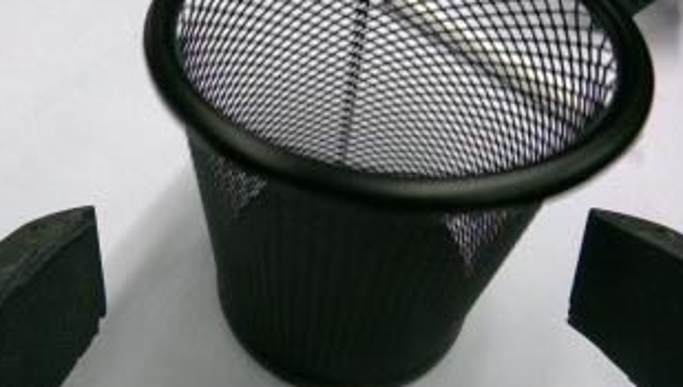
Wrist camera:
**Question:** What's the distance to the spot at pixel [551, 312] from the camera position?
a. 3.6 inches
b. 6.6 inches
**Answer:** b. 6.6 inches

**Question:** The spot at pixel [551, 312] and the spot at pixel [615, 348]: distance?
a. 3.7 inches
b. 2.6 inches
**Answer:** a. 3.7 inches

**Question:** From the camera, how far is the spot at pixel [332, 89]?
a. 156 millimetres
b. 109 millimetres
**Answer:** a. 156 millimetres

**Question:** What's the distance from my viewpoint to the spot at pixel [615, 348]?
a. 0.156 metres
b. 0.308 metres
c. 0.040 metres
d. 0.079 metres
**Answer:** d. 0.079 metres

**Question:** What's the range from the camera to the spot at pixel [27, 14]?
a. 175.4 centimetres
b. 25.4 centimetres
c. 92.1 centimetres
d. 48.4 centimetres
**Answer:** b. 25.4 centimetres

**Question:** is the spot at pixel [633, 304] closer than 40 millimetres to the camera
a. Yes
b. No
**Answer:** b. No

